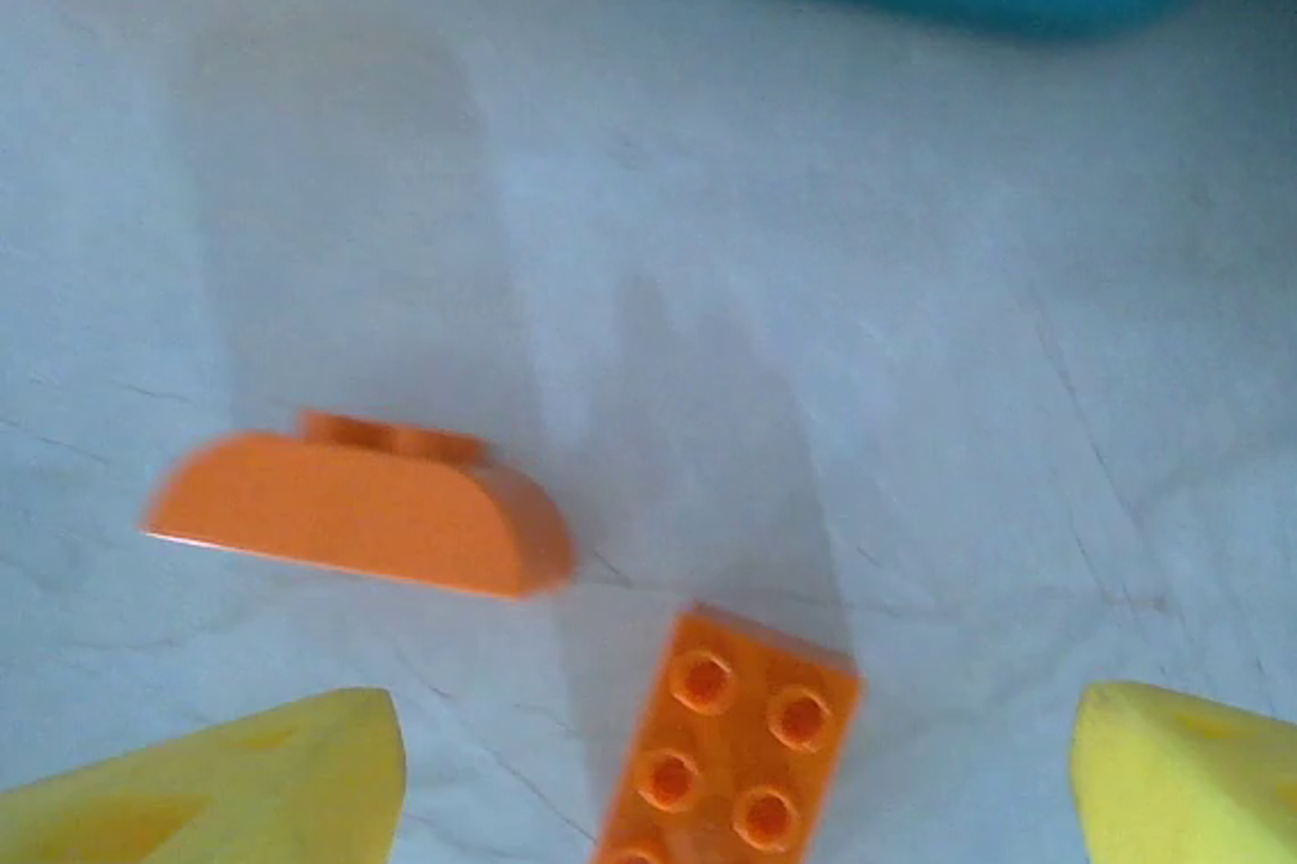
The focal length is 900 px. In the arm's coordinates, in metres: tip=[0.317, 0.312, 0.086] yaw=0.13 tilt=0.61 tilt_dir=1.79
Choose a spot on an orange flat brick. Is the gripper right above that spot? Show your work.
Orange flat brick: at (728, 780)
Going straight down, the gripper lands at: (754, 662)
Gap right in the picture ~ -0.004 m
Gap up in the picture ~ -0.018 m
Picture right, in the arm's axes = (cos(yaw), sin(yaw)) = (cos(0.13), sin(0.13)) = (0.992, 0.130)
Picture up, in the arm's axes = (-sin(yaw), cos(yaw)) = (-0.130, 0.992)
Move = gap right * picture right + gap up * picture up = -0.004 * (0.992, 0.130) + (-0.018) * (-0.130, 0.992) = (-0.002, -0.018) m
New position = tip + move = (0.317, 0.312) + (-0.002, -0.018) = (0.315, 0.294) m
Length of the move = sqrt((-0.002)**2 + (-0.018)**2) = 0.018 m
Lined up (within 0.02 m)? 0.018 < 0.02, so yes
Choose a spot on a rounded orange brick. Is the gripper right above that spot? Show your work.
Rounded orange brick: at (365, 511)
Going straight down, the gripper lands at: (754, 662)
Gap right in the picture ~ -0.059 m
Gap up in the picture ~ 0.025 m
Picture right, in the arm's axes = (cos(yaw), sin(yaw)) = (cos(0.13), sin(0.13)) = (0.992, 0.130)
Picture up, in the arm's axes = (-sin(yaw), cos(yaw)) = (-0.130, 0.992)
Move = gap right * picture right + gap up * picture up = -0.059 * (0.992, 0.130) + 0.025 * (-0.130, 0.992) = (-0.062, 0.017) m
New position = tip + move = (0.317, 0.312) + (-0.062, 0.017) = (0.255, 0.329) m
Length of the move = sqrt((-0.062)**2 + 0.017**2) = 0.064 m
Lined up (within 0.02 m)? 0.064 >= 0.02, so no
